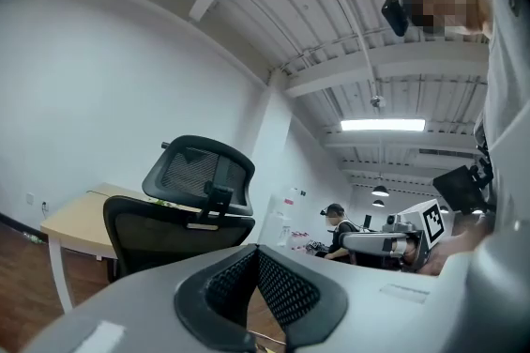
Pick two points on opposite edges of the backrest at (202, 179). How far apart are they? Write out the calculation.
True span ≈ 18.3 cm
Edge pixels: (195, 208), (212, 140)
Apparent span = √((212 - 195)² + (208 - 140)²) = 70 px
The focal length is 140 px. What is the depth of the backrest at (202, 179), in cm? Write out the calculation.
Distance from the camera = focal length · true span / apparent span = 140 · 18.3 / 70 = 36.6 cm
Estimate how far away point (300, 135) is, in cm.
259.5
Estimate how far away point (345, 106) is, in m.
2.10
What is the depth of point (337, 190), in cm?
447.2
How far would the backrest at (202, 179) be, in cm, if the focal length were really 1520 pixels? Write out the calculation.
Distance from the camera = focal length · true span / apparent span = 1520 · 18.3 / 70 = 397.4 cm
